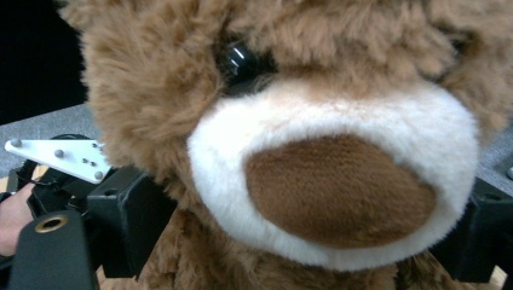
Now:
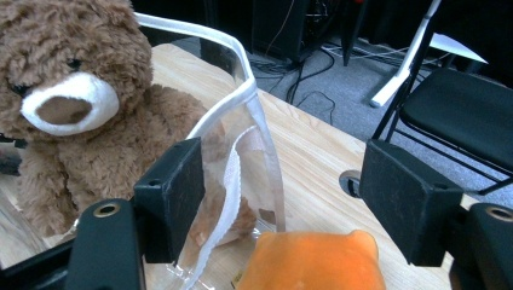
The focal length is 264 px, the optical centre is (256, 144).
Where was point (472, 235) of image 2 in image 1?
on the gripper
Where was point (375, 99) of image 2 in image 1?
out of view
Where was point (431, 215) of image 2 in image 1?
on the gripper
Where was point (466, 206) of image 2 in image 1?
out of view
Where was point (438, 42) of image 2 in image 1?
out of view
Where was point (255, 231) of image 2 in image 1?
out of view
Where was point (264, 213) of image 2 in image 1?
out of view
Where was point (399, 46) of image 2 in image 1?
out of view
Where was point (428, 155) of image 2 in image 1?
out of view
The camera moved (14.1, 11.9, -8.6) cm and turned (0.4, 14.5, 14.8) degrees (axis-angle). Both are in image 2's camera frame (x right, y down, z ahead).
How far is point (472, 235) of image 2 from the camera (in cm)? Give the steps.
Match in image 1: it moves with the camera, so can't triangulate
Depth ≈ 6.0 cm
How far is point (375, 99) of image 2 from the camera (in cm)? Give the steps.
Match in image 1: out of view, so can't triangulate
Depth ≈ 144.5 cm
